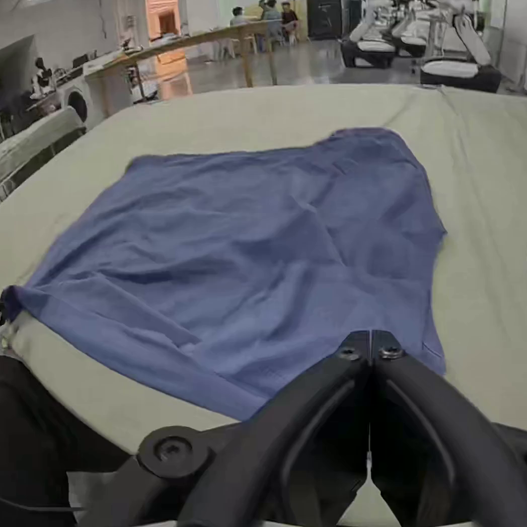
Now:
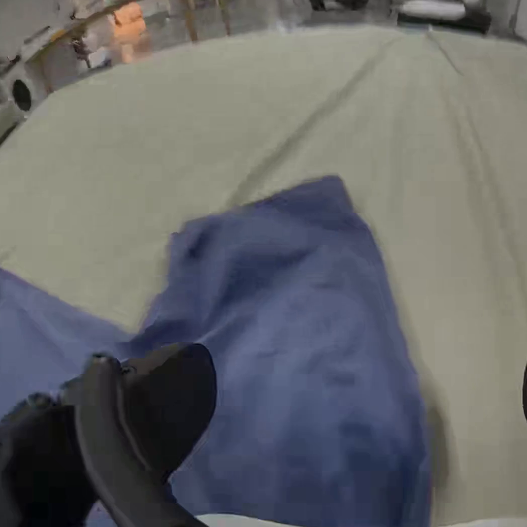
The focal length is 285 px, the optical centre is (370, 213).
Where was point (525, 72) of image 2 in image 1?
[504, 114]
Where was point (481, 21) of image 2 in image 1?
[492, 80]
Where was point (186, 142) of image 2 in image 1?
[297, 139]
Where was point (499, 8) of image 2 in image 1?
[510, 67]
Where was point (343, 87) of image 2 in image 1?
[387, 121]
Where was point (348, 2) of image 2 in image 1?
[376, 61]
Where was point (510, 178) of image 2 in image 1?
[478, 160]
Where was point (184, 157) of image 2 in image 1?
[299, 145]
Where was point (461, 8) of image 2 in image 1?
[475, 68]
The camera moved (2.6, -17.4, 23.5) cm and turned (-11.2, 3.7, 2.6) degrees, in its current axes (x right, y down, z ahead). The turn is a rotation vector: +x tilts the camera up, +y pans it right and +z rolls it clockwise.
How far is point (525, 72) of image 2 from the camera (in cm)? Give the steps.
Same point in image 1: (504, 114)
Lens distortion: too large to triangulate
Depth by eye: about 46.5 cm
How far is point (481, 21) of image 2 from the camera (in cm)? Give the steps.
Same point in image 1: (492, 80)
Lens distortion: too large to triangulate
Depth by eye: about 169.1 cm
